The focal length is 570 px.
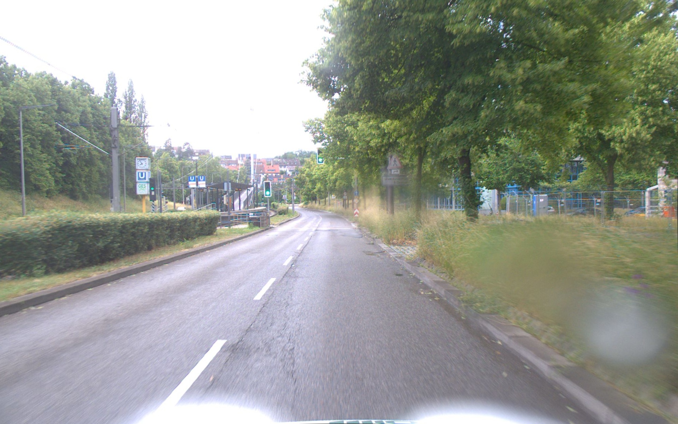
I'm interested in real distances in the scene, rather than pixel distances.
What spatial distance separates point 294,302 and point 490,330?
346 centimetres

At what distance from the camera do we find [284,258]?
58.8 ft

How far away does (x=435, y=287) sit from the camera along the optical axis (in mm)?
11178

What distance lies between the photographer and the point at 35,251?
1160 centimetres

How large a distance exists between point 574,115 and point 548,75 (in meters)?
2.54

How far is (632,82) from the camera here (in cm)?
1261

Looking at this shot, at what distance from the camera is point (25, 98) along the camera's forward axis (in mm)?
60550

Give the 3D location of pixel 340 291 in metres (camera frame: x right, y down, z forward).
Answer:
(-0.08, 1.49, 10.79)

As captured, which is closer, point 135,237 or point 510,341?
point 510,341

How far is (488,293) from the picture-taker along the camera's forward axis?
28.8 ft

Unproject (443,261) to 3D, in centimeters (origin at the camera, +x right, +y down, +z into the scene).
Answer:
(216, 109, 1241)

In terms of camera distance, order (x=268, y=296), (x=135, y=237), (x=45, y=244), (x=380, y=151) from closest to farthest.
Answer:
(x=268, y=296)
(x=45, y=244)
(x=135, y=237)
(x=380, y=151)

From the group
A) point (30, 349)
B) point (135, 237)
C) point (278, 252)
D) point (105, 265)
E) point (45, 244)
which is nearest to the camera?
point (30, 349)

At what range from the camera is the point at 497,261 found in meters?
8.15

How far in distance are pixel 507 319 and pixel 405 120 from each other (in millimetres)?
11488

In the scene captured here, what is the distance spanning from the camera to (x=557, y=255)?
6.69m

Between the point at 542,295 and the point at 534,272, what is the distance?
286 millimetres

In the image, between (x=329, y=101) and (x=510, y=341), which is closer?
(x=510, y=341)

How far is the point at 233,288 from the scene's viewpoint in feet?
35.5

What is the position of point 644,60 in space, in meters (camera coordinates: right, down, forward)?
(6.84, -3.22, 13.02)

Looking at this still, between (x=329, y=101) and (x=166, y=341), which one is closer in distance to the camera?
(x=166, y=341)

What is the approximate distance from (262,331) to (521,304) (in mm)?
3446

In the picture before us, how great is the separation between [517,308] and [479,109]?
6241 millimetres
